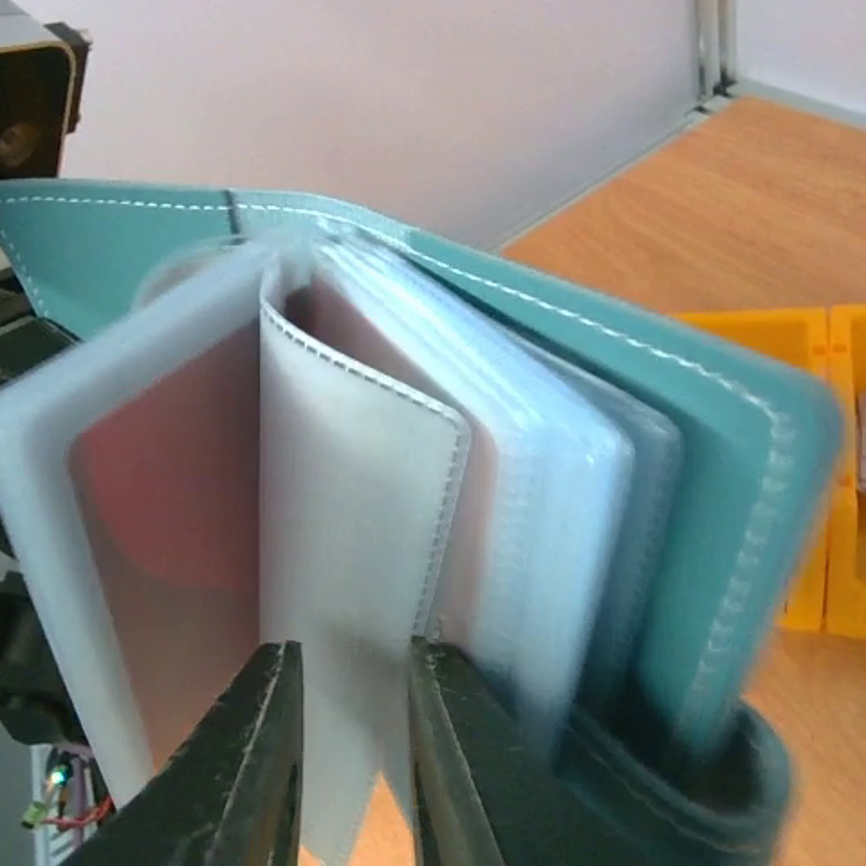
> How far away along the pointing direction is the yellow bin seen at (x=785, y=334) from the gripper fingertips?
32.9 cm
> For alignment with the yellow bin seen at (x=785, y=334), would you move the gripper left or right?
right
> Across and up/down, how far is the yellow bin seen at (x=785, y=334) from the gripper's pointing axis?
25.3 cm to the right, 5.9 cm down
